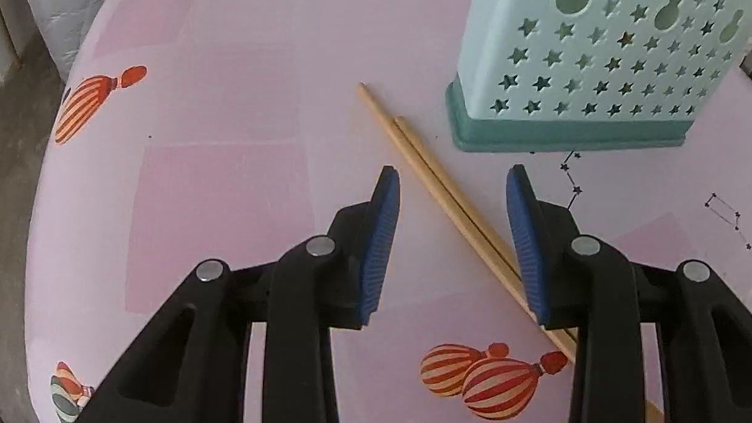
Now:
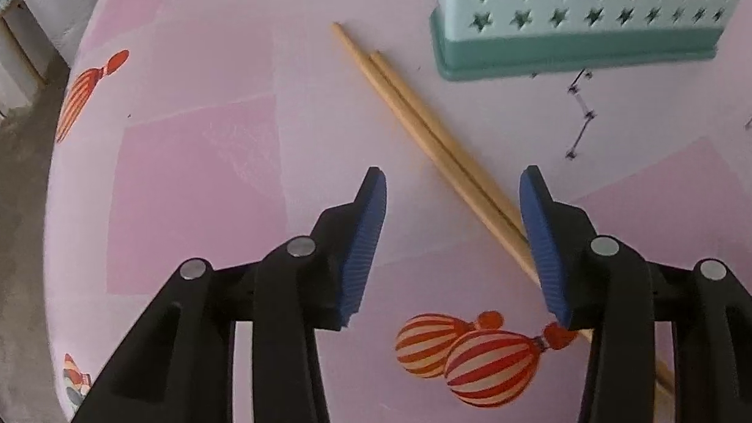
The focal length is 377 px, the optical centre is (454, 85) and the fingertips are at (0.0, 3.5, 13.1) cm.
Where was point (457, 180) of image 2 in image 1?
[470, 233]
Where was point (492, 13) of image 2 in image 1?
[510, 100]
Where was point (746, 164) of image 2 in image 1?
[703, 235]
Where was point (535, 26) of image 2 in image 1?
[541, 113]
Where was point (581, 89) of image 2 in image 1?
[570, 167]
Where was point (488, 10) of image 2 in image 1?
[508, 97]
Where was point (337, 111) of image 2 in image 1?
[366, 167]
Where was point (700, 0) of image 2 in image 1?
[677, 99]
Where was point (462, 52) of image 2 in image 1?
[478, 128]
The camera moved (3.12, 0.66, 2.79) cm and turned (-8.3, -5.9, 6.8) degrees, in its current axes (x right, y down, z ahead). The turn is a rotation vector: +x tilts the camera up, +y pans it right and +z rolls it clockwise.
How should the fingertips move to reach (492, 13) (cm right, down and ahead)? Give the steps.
Match in image 1: (510, 100)
Lens distortion: small
Corrected for the turn = (510, 100) rotated by (8.3, 5.9, -6.8) degrees = (549, 36)
Shift in x = 549 − 492 = 57 px
Pixels from centre = 549 − 454 = 95 px
Depth = (focal length × move right − pixels from centre × move ahead) / shift = (377 × 3.12 − 95 × 2.79) / 57 = (1176.24 − 265.05) / 57 = 911.19 / 57 = 16.0 cm
Right of the camera = (x − centre x) × depth / focal length = (492 − 454) × 16.0 / 377 = 1.6 cm
Down from the camera = (y − centre y) × depth / focal length = (13 − 85) × 16.0 / 377 = -3.1 cm
Offset = (right, down, depth) − fingertips = (1.6, -3.1, 16.0) − (0.0, 3.5, 13.1) = (1.6, -6.6, 2.9) cm
If I closed now, would that point be between the fingertips? no
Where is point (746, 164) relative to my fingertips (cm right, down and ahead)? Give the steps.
Match in image 1: (703, 235)
Lens distortion: too large to triangulate
Depth ≈ 14.9 cm
Right of the camera ≈ 15.2 cm
Down from the camera ≈ 4.1 cm
Offset = (right, down, depth) − fingertips = (15.2, 4.1, 14.9) − (0.0, 3.5, 13.1) = (15.2, 0.6, 1.8) cm
If I closed now, would that point be between the fingertips? no
